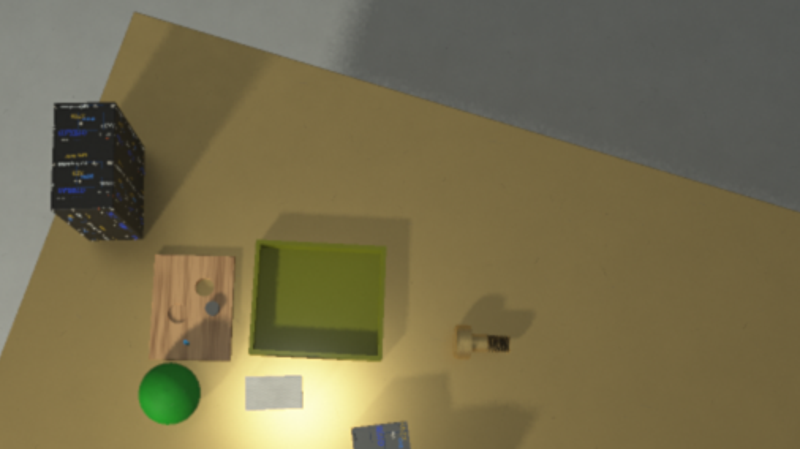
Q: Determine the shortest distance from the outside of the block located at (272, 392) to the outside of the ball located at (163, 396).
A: 1.9 in
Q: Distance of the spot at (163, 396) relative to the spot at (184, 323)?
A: 4.0 in
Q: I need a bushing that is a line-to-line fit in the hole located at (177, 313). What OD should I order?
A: 0.9 in
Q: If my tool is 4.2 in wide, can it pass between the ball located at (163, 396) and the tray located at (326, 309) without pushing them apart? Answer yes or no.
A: no
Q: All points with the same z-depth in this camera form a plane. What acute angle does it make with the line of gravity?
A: 77 deg
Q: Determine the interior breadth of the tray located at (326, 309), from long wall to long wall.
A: 4.6 in
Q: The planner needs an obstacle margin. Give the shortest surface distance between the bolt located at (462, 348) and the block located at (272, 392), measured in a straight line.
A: 6.7 in
